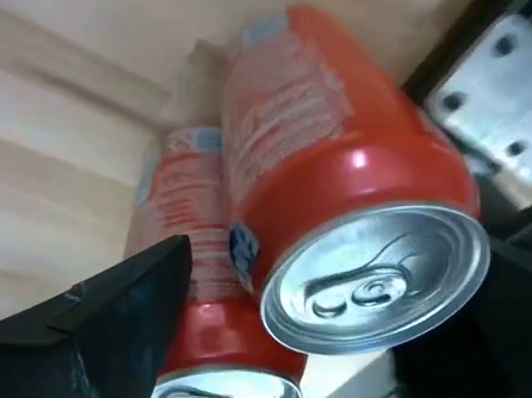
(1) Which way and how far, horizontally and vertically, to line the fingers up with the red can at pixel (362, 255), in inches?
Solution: right: 0.2; up: 0.4
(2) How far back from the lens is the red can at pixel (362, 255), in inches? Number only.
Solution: 3.5
